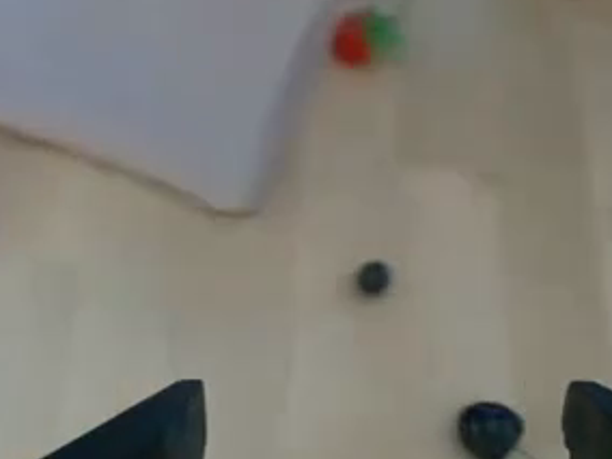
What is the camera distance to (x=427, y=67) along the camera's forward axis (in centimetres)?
35.9

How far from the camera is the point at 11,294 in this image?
296 millimetres

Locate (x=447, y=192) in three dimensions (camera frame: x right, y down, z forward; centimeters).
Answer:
(6.6, -1.7, 32.8)

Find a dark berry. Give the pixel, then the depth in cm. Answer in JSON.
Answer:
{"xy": [490, 432], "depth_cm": 27.1}

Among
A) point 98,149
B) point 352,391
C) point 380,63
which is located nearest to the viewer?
point 352,391

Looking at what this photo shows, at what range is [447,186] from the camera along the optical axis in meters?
0.329

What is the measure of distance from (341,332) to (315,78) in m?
0.129

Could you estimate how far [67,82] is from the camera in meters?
0.336

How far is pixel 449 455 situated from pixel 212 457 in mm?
95

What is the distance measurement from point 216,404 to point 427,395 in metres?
0.087

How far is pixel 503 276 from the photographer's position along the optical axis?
310 millimetres

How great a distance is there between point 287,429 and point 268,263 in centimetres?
7.3

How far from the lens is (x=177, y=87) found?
1.086 ft

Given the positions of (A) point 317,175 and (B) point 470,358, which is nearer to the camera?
(B) point 470,358

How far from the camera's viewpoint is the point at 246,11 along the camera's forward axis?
0.345m

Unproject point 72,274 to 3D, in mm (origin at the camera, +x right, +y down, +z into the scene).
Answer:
(-100, 20, 301)

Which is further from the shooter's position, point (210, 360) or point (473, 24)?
point (473, 24)

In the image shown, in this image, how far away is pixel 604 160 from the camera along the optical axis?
33.9cm
